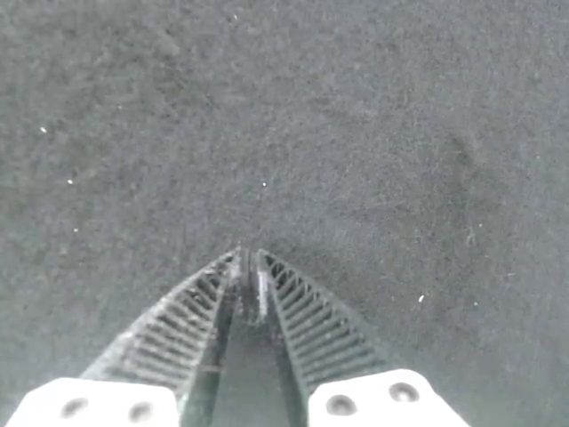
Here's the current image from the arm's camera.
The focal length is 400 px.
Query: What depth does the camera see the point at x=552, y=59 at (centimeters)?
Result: 16.3 cm
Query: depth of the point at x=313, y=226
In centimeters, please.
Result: 14.0 cm
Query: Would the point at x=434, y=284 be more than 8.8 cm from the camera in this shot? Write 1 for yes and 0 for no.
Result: 1
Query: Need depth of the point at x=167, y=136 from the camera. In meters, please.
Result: 0.133 m
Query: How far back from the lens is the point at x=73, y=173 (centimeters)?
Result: 12.7 cm
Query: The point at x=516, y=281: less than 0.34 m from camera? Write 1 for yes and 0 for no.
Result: 1
